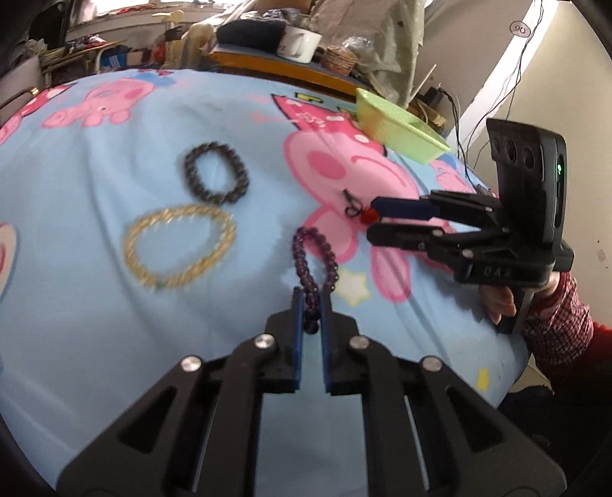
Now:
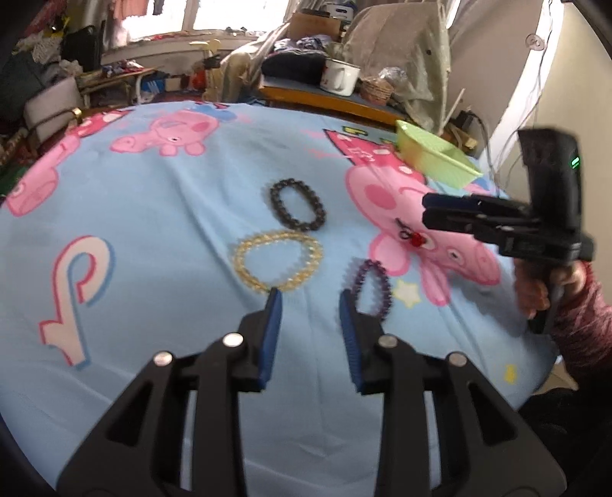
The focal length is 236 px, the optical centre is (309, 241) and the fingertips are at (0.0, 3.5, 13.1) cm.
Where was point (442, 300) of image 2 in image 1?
[400, 295]
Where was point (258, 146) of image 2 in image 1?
[190, 110]
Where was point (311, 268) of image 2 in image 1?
[218, 253]
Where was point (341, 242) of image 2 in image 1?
[264, 219]
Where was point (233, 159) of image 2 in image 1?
[153, 124]
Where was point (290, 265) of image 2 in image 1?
[192, 249]
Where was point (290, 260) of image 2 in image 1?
[194, 243]
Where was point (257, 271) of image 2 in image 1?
[149, 257]
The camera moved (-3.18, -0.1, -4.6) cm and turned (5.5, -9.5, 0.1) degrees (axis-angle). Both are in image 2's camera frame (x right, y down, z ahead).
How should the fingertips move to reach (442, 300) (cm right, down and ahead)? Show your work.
Same point in image 1: (400, 295)
Lens distortion: too large to triangulate
Depth by eye ~ 19.0 cm
Right of the camera ~ 12.4 cm
Down from the camera ~ 5.5 cm
From the fingertips = (right, down, depth) - fingertips = (12.4, 5.5, 19.0) - (0.0, 3.5, 13.1) = (12.4, 2.0, 5.9) cm
Between the fingers? no
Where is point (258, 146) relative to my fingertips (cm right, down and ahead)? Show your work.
Same point in image 1: (190, 110)
Lens distortion: too large to triangulate
Depth by eye ~ 29.2 cm
Right of the camera ~ -6.8 cm
Down from the camera ~ -12.7 cm
From the fingertips = (right, down, depth) - fingertips = (-6.8, -12.7, 29.2) - (0.0, 3.5, 13.1) = (-6.8, -16.2, 16.1) cm
Between the fingers? no
